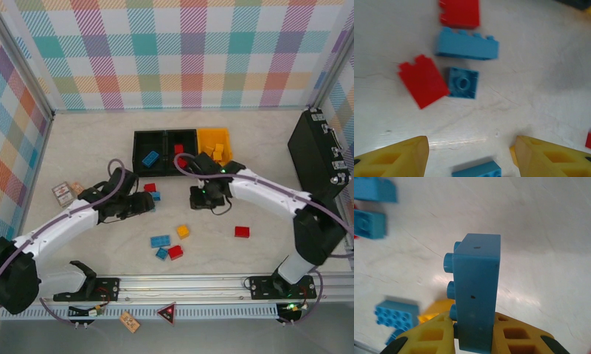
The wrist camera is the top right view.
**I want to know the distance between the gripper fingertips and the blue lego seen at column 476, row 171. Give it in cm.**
About 11.9 cm

